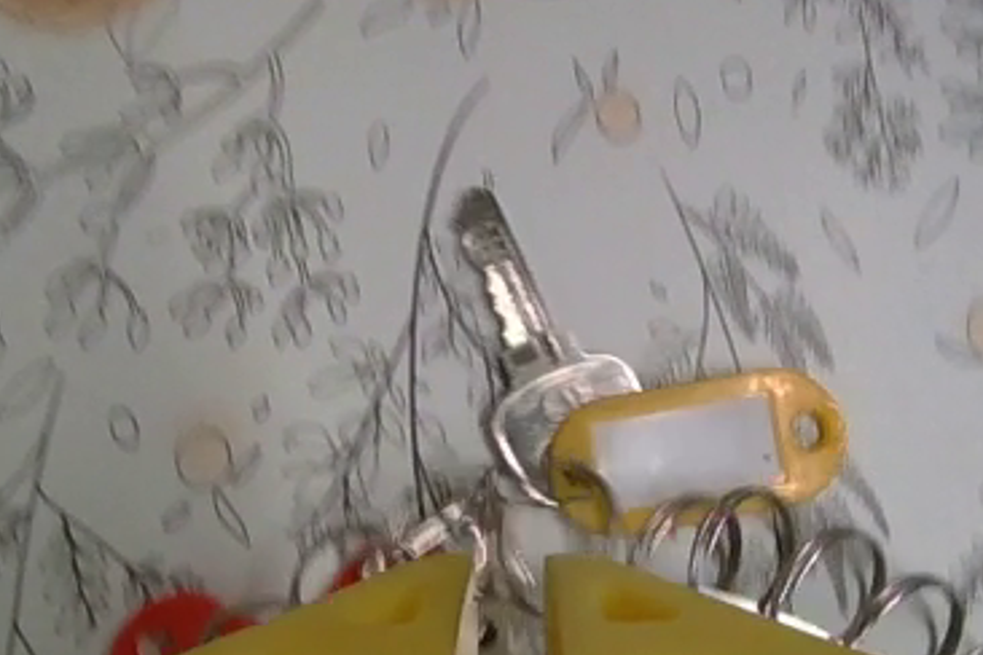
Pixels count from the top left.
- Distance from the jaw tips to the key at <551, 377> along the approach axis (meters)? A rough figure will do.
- 0.07 meters ahead.
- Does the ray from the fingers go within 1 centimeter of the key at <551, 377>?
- no
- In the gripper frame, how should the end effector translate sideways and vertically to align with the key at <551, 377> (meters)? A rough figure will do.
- You'd move 0.01 meters right and 0.03 meters down.
